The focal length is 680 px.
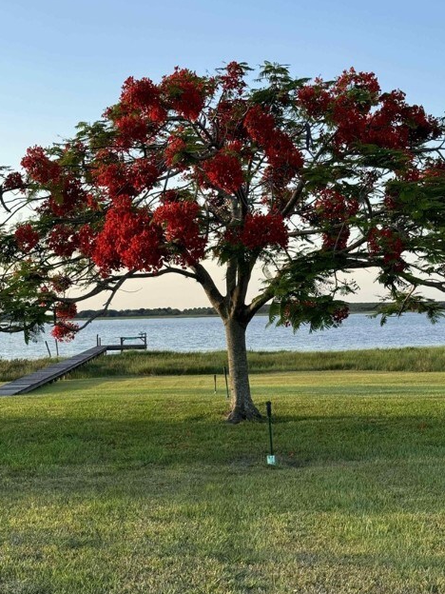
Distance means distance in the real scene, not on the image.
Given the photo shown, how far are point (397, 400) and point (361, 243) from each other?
6.32 m

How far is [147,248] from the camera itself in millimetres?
9164

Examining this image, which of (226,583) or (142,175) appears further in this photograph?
(142,175)

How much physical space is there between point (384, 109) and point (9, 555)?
29.2 feet

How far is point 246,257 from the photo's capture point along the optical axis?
10.2 m

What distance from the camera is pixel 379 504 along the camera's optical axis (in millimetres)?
6252

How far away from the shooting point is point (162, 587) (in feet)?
13.5

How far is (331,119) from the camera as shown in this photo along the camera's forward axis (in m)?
10.2

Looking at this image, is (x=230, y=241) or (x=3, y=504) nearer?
(x=3, y=504)

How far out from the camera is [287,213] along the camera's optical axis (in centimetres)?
1208

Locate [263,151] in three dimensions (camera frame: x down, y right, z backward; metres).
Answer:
(-2.34, 0.67, -11.06)

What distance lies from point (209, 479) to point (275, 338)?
6368cm

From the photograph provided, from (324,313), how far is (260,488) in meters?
3.01

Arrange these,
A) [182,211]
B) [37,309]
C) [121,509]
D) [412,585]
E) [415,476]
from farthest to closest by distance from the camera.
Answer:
[37,309] → [182,211] → [415,476] → [121,509] → [412,585]

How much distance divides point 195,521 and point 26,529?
139cm

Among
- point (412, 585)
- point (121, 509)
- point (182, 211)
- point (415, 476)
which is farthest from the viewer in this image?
point (182, 211)

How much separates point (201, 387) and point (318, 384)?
4.01 m

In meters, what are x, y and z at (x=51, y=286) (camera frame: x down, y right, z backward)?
(-0.19, -3.01, -12.09)

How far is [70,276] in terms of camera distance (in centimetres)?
1246

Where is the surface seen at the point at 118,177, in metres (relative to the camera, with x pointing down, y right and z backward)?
(-1.80, -1.57, -10.38)

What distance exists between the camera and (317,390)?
19377mm

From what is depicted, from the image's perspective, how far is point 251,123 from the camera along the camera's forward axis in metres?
10.3

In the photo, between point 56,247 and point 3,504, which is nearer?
point 3,504
